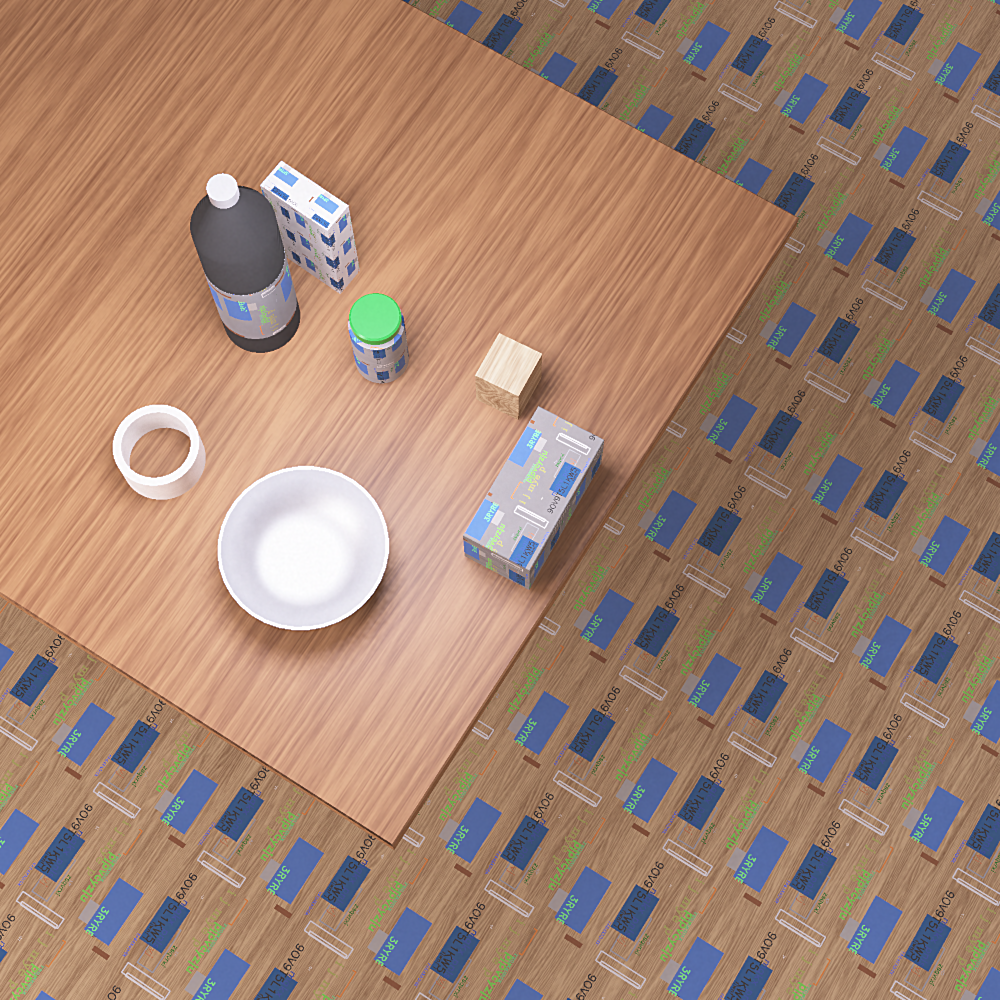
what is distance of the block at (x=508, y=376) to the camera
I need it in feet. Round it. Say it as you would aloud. Seven feet
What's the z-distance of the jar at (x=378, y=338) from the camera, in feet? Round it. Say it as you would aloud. Seven feet
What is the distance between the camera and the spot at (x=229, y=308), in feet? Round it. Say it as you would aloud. Seven feet
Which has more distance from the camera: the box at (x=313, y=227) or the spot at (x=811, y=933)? The spot at (x=811, y=933)
